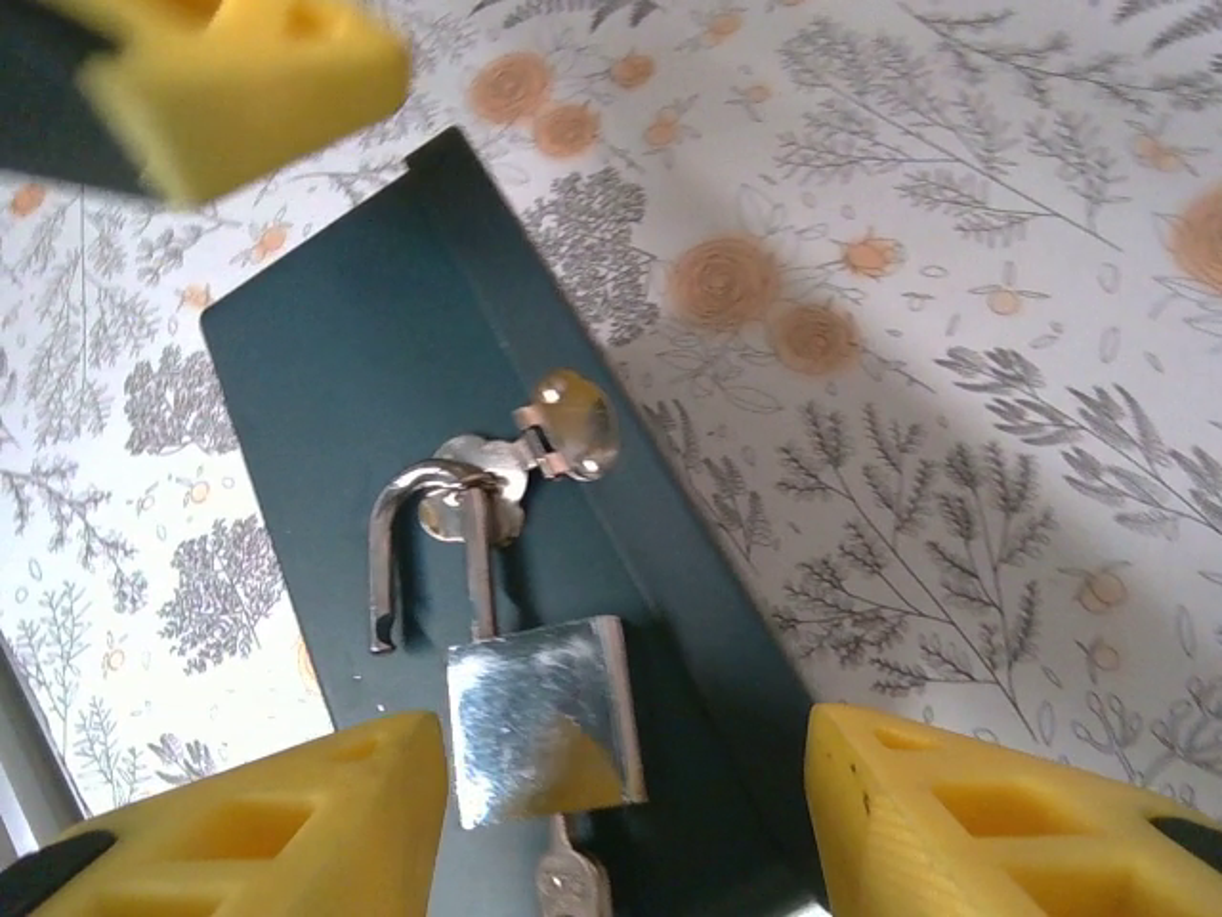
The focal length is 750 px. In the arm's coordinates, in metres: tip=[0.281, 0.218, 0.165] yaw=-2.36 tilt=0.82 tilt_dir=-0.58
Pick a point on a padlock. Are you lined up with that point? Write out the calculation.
Padlock: at (541, 723)
Where the gripper would land if lowered vertically: (646, 741)
Offset right in the image ≈ -0.016 m
Offset up in the image ≈ 0.003 m
Image right, in the arm's axes = (cos(yaw), sin(yaw)) = (cos(-2.36), sin(-2.36)) = (-0.710, -0.704)
Image up, in the arm's axes = (-sin(yaw), cos(yaw)) = (0.704, -0.710)
Move = offset right × image right + offset up × image up = -0.016 × (-0.710, -0.704) + 0.003 × (0.704, -0.710) = (0.013, 0.009) m
New position = tip + move = (0.281, 0.218) + (0.013, 0.009) = (0.294, 0.227) m
Distance to move = √(0.013² + 0.009²) = 0.016 m
Lined up (within 0.02 m)? 0.016 < 0.02, so yes
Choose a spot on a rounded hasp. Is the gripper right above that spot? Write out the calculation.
Rounded hasp: at (568, 425)
Where the gripper would land if lowered vertically: (646, 741)
Offset right in the image ≈ -0.014 m
Offset up in the image ≈ 0.053 m
Image right, in the arm's axes = (cos(yaw), sin(yaw)) = (cos(-2.36), sin(-2.36)) = (-0.710, -0.704)
Image up, in the arm's axes = (-sin(yaw), cos(yaw)) = (0.704, -0.710)
Move = offset right × image right + offset up × image up = -0.014 × (-0.710, -0.704) + 0.053 × (0.704, -0.710) = (0.047, -0.028) m
New position = tip + move = (0.281, 0.218) + (0.047, -0.028) = (0.328, 0.190) m
Distance to move = √(0.047² + (-0.028)²) = 0.055 m
Lined up (within 0.02 m)? 0.055 ≥ 0.02, so no
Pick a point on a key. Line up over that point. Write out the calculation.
Key: at (568, 883)
Where the gripper would land if lowered vertically: (646, 741)
Offset right in the image ≈ -0.014 m
Offset up in the image ≈ -0.020 m
Image right, in the arm's axes = (cos(yaw), sin(yaw)) = (cos(-2.36), sin(-2.36)) = (-0.710, -0.704)
Image up, in the arm's axes = (-sin(yaw), cos(yaw)) = (0.704, -0.710)
Move = offset right × image right + offset up × image up = -0.014 × (-0.710, -0.704) + (-0.020) × (0.704, -0.710) = (-0.004, 0.024) m
New position = tip + move = (0.281, 0.218) + (-0.004, 0.024) = (0.277, 0.242) m
Distance to move = √((-0.004)² + 0.024²) = 0.024 m
Lined up before the move (within 0.02 m)? 0.024 ≥ 0.02, so no
